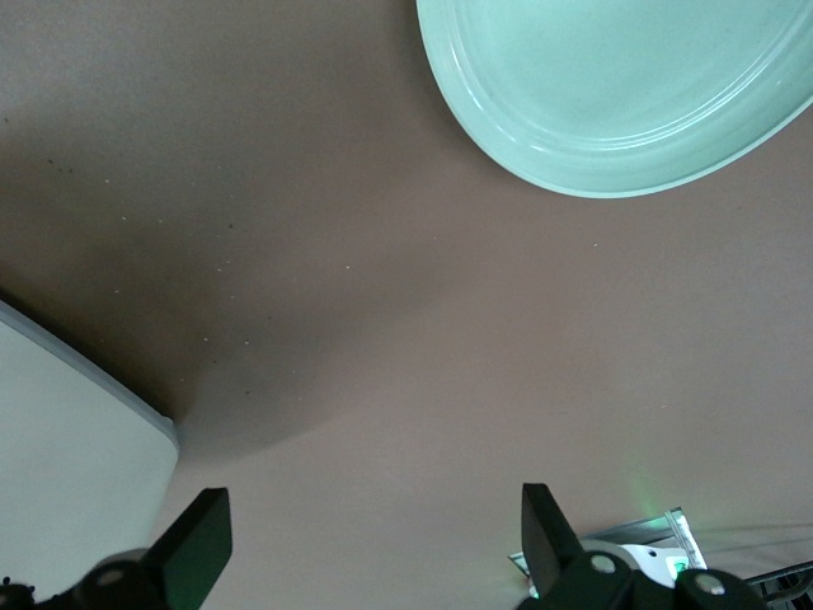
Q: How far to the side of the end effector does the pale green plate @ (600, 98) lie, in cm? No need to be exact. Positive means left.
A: -10
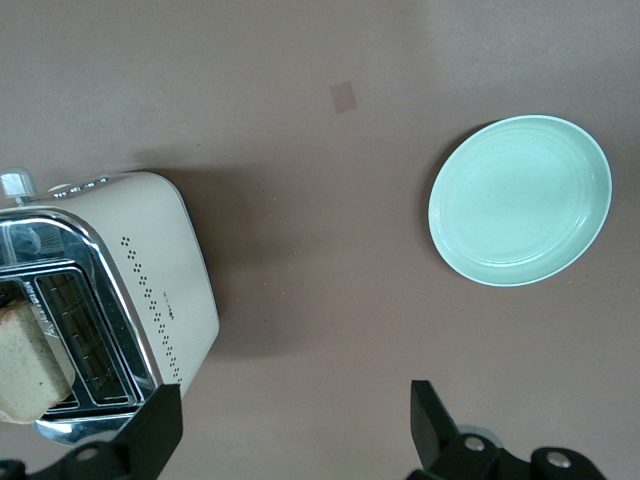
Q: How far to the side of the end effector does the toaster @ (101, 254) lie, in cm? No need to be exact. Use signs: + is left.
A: 17
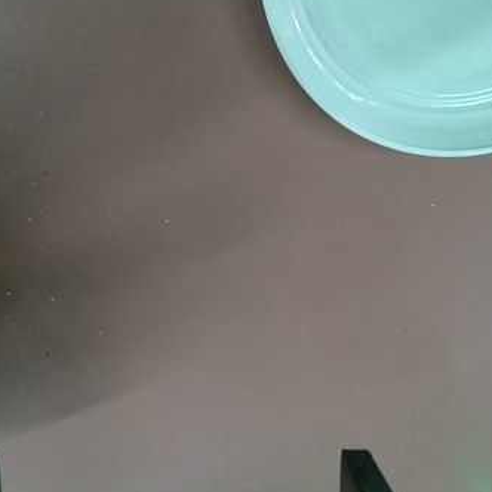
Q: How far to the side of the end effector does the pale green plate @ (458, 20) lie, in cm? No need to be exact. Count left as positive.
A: -12
